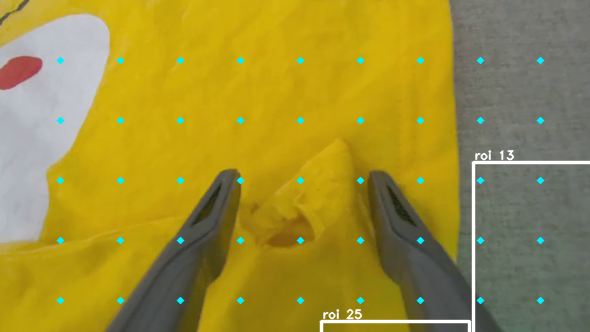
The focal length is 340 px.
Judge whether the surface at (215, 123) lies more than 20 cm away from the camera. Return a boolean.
false

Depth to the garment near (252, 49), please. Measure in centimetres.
13.1 cm

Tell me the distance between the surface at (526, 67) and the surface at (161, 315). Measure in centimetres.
12.5 cm

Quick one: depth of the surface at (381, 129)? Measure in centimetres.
10.9 cm

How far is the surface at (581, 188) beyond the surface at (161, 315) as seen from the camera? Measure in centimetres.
2.9 cm

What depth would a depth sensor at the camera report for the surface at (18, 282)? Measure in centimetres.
11.6 cm

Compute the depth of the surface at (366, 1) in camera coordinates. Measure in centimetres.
12.5 cm

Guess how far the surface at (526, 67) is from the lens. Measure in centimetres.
10.7 cm

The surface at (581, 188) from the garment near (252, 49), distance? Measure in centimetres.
11.9 cm

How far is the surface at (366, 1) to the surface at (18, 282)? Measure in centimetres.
15.9 cm

